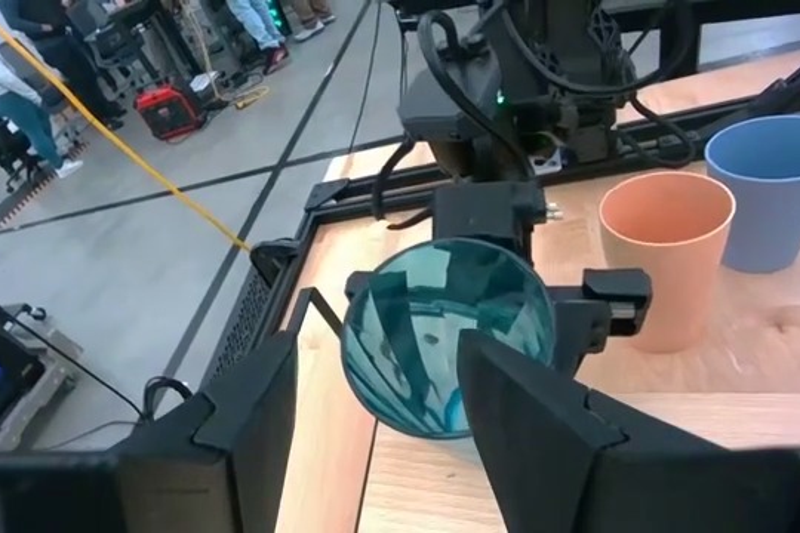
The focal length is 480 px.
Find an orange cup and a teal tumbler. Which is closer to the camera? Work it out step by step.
Orange cup: at (665, 209), depth ≈ 36.4 cm
Teal tumbler: at (455, 286), depth ≈ 24.6 cm
Compare the depths: 24.6 < 36.4
Answer: teal tumbler
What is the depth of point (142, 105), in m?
4.04
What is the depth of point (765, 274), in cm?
39.3
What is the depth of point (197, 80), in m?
4.29
